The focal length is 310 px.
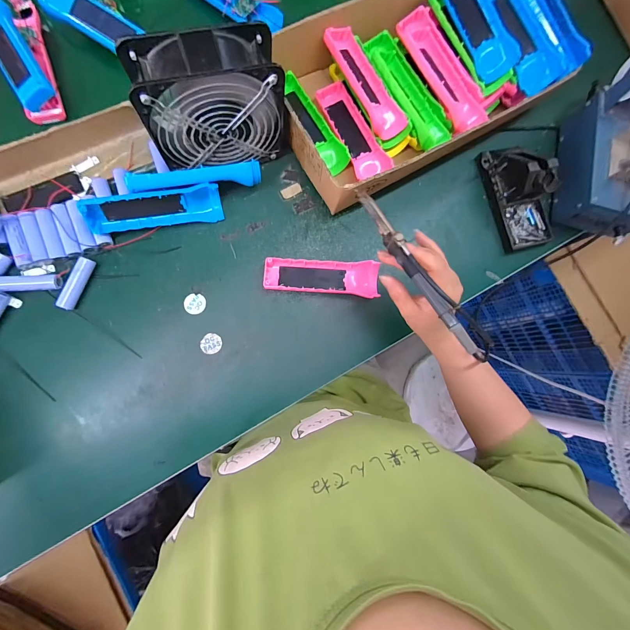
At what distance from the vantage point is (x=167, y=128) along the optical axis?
32.7 centimetres

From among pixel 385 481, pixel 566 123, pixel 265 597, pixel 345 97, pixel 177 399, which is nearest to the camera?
pixel 265 597

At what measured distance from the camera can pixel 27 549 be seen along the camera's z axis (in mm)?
349

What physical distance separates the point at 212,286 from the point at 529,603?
0.406 metres

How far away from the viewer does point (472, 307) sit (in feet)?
3.622

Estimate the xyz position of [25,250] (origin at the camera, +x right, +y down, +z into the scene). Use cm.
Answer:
(-35.2, -7.9, 37.9)

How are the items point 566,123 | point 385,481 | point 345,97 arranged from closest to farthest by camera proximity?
point 385,481 → point 345,97 → point 566,123

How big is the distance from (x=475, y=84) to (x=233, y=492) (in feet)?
1.853

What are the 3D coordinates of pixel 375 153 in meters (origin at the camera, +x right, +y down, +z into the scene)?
(0.085, -0.225, 0.424)

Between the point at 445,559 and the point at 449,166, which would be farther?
the point at 449,166

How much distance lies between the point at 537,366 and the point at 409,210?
79.7 centimetres

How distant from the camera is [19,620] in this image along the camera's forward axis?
1.566 feet

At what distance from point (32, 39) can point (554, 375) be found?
4.280 feet

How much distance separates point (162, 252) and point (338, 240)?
9.45 inches

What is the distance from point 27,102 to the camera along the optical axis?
1.262 ft

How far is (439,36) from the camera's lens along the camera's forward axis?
422mm

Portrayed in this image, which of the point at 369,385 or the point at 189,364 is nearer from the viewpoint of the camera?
the point at 189,364

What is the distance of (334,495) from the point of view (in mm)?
220

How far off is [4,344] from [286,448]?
38.2cm

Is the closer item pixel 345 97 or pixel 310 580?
pixel 310 580

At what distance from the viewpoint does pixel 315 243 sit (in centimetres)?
43.8

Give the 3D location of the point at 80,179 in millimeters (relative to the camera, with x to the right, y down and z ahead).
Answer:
(-303, -175, 401)

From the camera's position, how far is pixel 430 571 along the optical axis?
17.6cm
